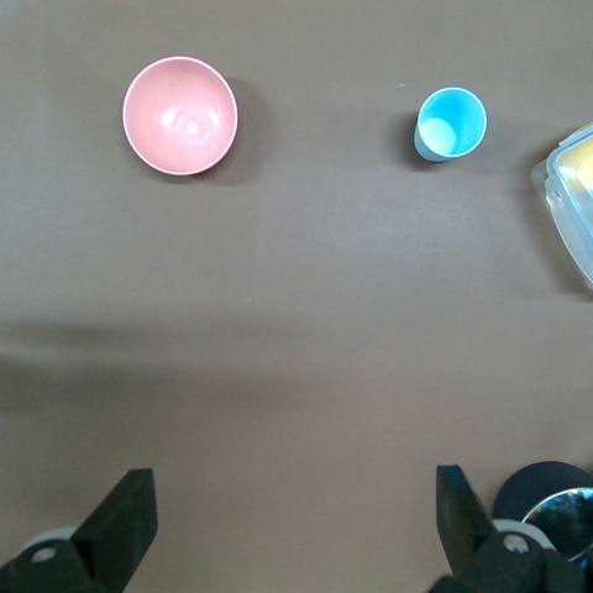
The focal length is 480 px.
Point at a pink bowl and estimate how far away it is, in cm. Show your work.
Position in the image: (179, 105)
Endpoints: (138, 74), (221, 157)
Size in the image = √((221 − 138)² + (157 − 74)²) = 117 px
True size ≈ 13.1 cm
Distance from the camera = focal length × true size / size in the image = 480 × 13.1 / 117 = 53.7 cm
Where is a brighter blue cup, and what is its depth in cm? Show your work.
Position in the image: (451, 122)
Endpoints: (450, 88), (450, 158)
Size in the image = 158 − 88 = 70 px
True size ≈ 8.5 cm
Distance from the camera = focal length × true size / size in the image = 480 × 8.5 / 70 = 58.3 cm
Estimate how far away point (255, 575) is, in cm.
66.7
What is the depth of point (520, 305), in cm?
62.8
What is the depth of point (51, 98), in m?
0.599
